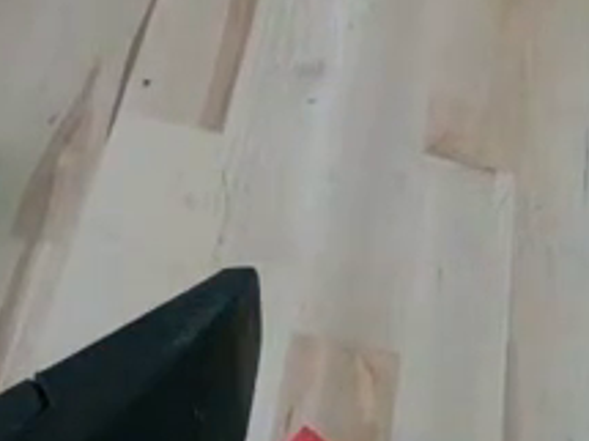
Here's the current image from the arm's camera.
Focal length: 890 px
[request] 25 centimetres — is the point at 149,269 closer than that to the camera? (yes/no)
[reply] no
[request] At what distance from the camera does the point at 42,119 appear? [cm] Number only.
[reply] 38
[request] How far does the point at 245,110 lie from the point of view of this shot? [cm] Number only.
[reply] 39
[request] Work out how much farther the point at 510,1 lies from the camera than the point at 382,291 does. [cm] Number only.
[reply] 8
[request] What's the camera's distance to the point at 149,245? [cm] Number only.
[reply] 36
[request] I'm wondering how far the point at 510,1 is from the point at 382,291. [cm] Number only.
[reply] 18
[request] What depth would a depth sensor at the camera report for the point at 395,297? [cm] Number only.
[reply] 36
